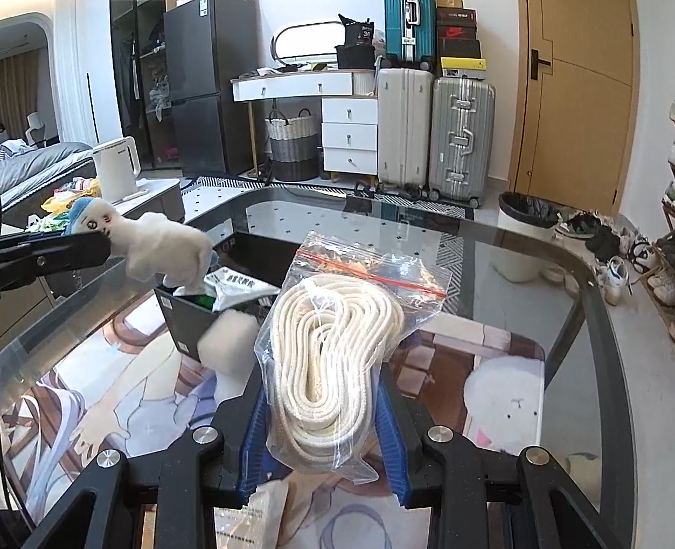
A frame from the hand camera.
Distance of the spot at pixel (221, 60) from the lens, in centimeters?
Looking through the camera, the spot at pixel (221, 60) is about 181.9 centimeters away.
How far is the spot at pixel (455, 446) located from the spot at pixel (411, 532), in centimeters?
The actual distance between the spot at pixel (455, 446) and the spot at pixel (411, 532) is close to 14.5 centimeters.
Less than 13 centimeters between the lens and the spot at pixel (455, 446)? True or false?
True.
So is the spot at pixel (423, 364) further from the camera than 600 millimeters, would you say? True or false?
False.
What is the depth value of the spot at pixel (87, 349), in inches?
Along the camera's viewing axis, the spot at pixel (87, 349) is 10.9 inches out.
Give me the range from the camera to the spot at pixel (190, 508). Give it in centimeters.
In camera coordinates, the spot at pixel (190, 508) has a depth of 4.9 centimeters.
